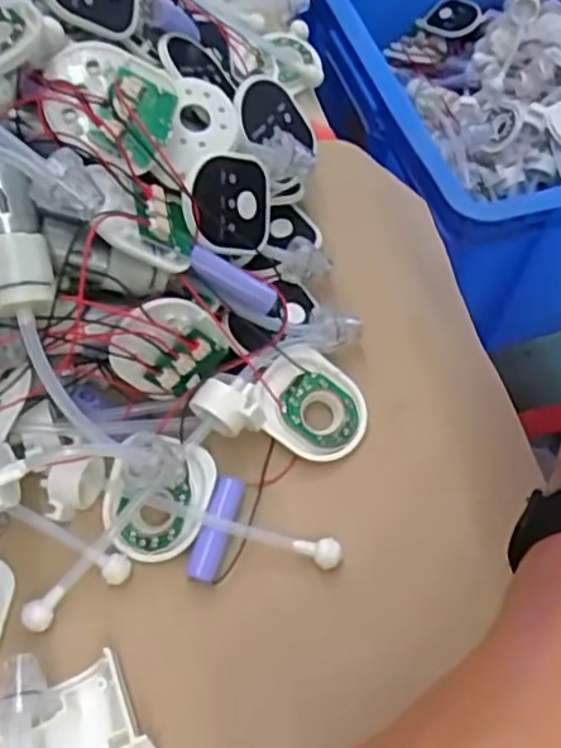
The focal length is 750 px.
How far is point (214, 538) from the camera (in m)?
0.343
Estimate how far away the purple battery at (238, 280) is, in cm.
36.4
